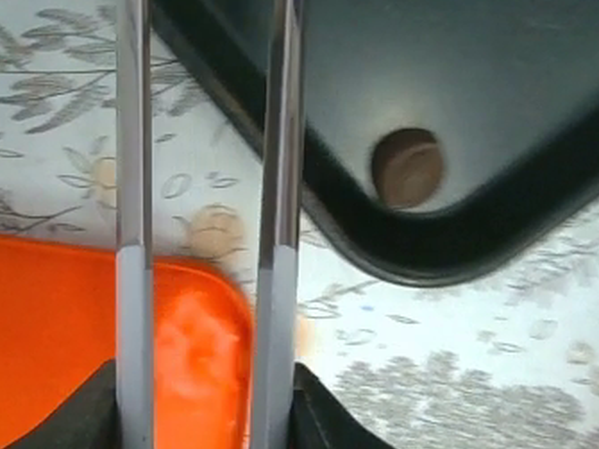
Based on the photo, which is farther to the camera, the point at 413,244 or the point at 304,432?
the point at 413,244

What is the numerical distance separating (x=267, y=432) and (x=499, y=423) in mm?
172

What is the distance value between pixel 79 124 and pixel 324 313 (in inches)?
3.94

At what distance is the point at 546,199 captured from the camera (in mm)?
233

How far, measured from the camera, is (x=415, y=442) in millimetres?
270

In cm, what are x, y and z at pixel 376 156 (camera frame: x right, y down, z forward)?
(2.3, -2.0, 24.0)

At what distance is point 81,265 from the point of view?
0.246 meters

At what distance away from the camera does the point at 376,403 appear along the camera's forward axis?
26.6 centimetres

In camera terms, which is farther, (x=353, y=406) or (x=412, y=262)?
(x=353, y=406)

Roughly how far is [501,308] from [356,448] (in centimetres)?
17.0

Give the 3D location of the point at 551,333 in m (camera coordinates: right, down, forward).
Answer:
(0.083, 0.037, 0.262)

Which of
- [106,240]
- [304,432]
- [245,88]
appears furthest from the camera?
[106,240]

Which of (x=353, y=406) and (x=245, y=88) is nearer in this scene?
(x=245, y=88)

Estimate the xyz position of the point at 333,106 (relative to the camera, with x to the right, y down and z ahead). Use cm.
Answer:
(1.0, -3.5, 23.9)

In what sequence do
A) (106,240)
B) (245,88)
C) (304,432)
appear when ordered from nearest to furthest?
(304,432) < (245,88) < (106,240)

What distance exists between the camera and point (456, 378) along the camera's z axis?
264mm

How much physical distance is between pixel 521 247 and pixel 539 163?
0.031 m

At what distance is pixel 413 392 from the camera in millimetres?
265

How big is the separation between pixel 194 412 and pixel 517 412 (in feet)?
0.364

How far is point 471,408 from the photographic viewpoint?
10.53 inches

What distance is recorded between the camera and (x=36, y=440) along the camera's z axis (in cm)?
9.7

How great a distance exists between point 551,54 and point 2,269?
0.183m

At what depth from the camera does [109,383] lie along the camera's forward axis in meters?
0.124
